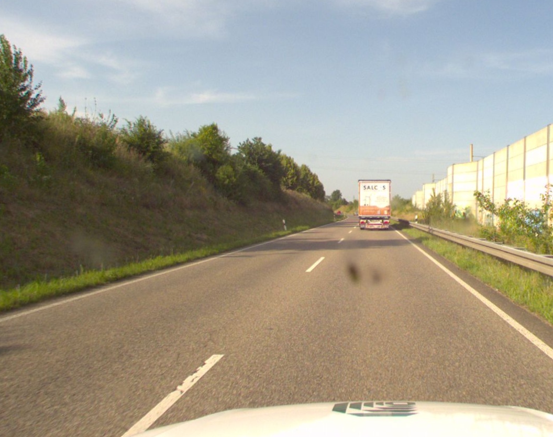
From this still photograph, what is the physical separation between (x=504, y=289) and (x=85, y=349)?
21.9ft

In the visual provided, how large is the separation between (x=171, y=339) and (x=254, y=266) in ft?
27.1

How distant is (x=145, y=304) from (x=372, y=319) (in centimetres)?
394

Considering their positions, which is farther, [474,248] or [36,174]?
[36,174]

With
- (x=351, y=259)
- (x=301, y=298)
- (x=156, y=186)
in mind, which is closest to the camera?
(x=301, y=298)

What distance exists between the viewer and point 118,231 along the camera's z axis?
68.8 ft

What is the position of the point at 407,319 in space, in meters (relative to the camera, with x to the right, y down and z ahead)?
(1.88, 1.41, 6.92)

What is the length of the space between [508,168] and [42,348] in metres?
36.5

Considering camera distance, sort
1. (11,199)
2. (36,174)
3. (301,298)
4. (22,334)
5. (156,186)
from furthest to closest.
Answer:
(156,186), (36,174), (11,199), (301,298), (22,334)

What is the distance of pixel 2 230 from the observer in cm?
1539

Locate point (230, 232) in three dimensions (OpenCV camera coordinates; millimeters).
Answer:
(-2548, 884, 32812)

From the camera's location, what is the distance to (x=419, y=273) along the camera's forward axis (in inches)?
474

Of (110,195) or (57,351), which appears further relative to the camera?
(110,195)

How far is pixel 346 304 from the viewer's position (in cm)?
823

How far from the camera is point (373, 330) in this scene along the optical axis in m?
6.42

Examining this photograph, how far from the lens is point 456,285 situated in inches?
385

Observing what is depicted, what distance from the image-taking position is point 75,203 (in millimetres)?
20975

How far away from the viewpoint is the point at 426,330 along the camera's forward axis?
624 cm

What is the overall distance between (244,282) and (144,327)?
4.23m

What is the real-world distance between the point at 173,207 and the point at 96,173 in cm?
488

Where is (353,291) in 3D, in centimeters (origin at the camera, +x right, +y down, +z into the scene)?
(154, 138, 964)

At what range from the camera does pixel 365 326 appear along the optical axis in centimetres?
670

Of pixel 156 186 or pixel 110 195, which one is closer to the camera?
pixel 110 195
